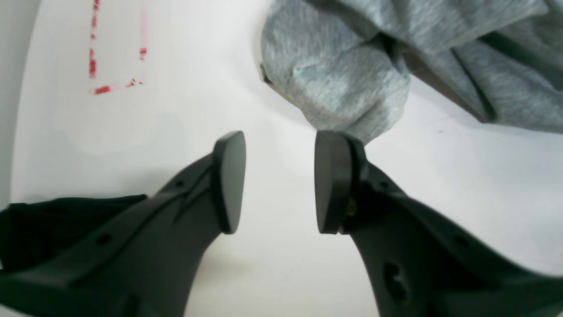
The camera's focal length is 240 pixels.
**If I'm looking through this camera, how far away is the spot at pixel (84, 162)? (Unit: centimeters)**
about 27.5 centimeters

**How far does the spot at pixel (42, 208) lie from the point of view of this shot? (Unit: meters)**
about 0.239 meters

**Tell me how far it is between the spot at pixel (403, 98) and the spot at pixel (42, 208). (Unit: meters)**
about 0.351 meters

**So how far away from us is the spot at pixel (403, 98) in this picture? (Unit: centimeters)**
about 16.9 centimeters

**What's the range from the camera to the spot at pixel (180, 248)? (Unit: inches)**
about 3.0 inches

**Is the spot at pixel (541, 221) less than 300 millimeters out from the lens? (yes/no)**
yes

